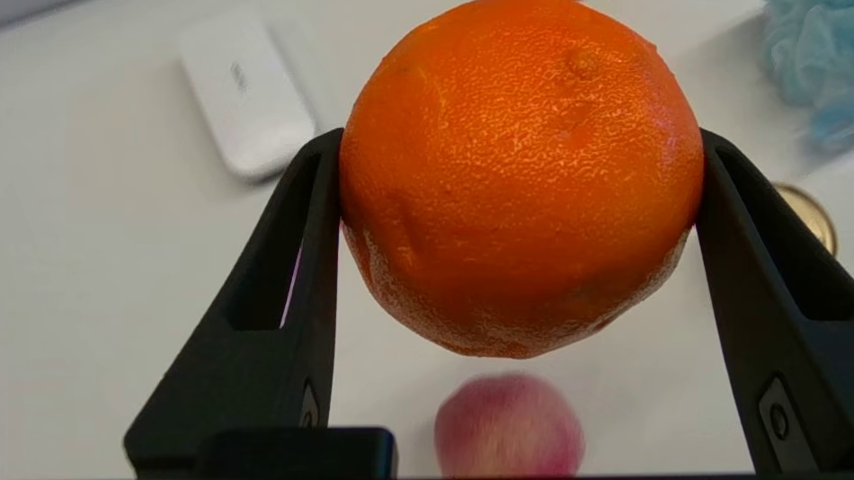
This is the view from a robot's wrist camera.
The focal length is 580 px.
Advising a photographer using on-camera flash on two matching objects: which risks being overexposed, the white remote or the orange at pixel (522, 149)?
The orange

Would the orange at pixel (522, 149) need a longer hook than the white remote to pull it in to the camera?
No

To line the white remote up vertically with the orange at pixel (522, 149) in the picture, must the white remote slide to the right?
Yes

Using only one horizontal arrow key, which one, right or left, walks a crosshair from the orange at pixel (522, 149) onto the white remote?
Left

